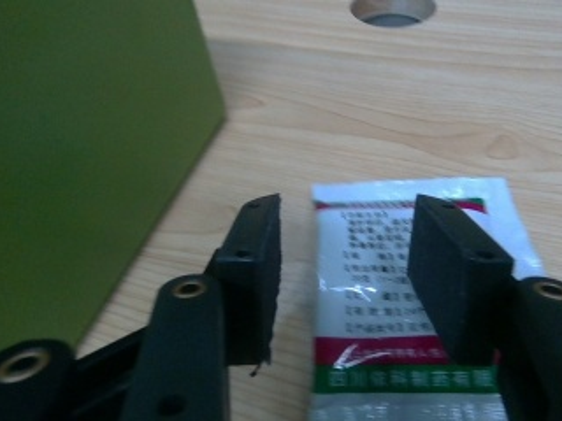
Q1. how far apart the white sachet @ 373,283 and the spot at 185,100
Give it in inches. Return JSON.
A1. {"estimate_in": 3.8}

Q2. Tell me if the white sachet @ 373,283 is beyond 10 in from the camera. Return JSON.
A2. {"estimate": false}

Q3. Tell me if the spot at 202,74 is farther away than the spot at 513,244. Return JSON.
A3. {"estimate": true}

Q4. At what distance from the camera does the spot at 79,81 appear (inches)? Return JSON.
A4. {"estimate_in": 4.0}

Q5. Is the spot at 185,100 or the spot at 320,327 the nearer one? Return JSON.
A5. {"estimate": "spot at 320,327"}

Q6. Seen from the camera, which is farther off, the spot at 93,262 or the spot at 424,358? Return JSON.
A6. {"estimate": "spot at 93,262"}

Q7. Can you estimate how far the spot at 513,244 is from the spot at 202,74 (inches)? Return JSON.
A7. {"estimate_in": 5.1}

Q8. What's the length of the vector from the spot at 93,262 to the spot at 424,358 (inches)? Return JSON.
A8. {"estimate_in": 3.9}

